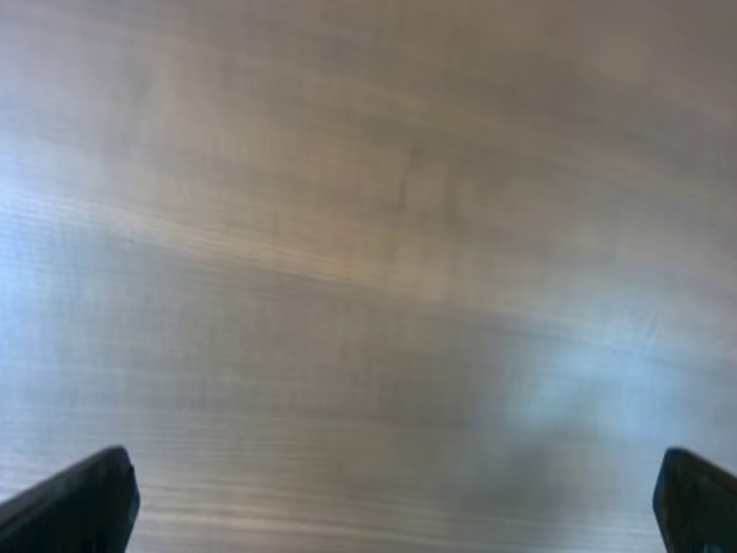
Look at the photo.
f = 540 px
Next: point 279,432 or point 545,389, which is closer to the camera?
1: point 545,389
2: point 279,432
Answer: 2
What's the depth of point 722,287 in this frame?
1: 159 millimetres
2: 420 millimetres
3: 259 millimetres
4: 682 millimetres
Answer: 2
Can you tell how far point 169,259 is from the camera?
1: 572 millimetres
2: 162 millimetres
3: 304 millimetres
Answer: 3
distance point 500,111 and point 279,432
1: 262 millimetres
2: 139 millimetres
3: 39 millimetres
4: 74 millimetres
Answer: 1
does point 500,111 exceed 570 millimetres in distance from the camera
1: Yes
2: No
Answer: 2
how far away is point 323,298 from the camera in this shot
1: 326 millimetres
2: 71 millimetres
3: 152 millimetres
Answer: 1
